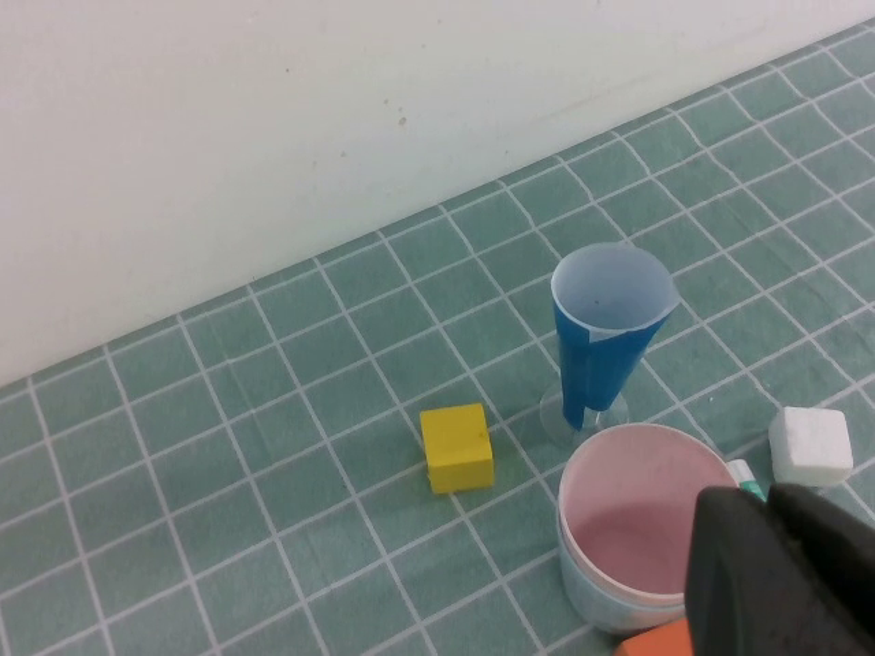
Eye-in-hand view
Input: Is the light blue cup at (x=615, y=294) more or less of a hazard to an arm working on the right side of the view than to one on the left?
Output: more
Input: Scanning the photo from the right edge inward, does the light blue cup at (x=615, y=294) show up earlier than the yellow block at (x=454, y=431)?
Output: yes
